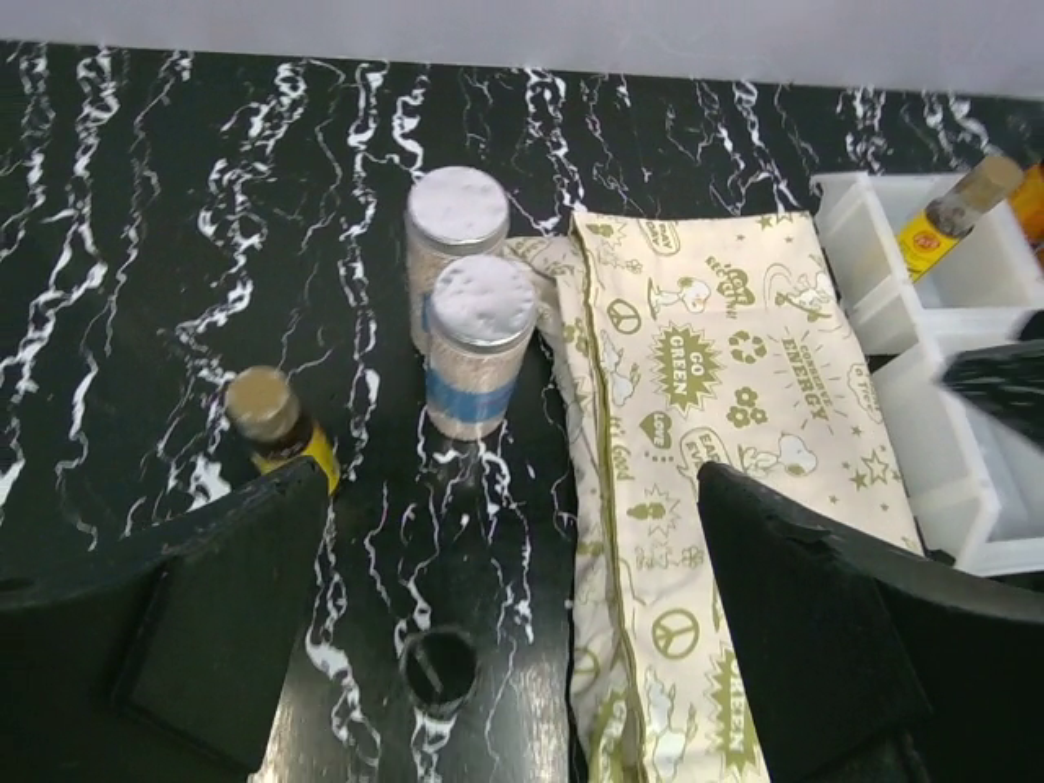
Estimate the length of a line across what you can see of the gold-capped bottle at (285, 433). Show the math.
Real size ≈ 3.8 cm
Edges: (251, 457), (310, 416)
Size in the image = sqrt((310 - 251)^2 + (457 - 416)^2) = 72 px
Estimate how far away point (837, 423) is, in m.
0.46
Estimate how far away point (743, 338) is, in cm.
49.7
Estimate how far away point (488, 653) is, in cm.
40.9
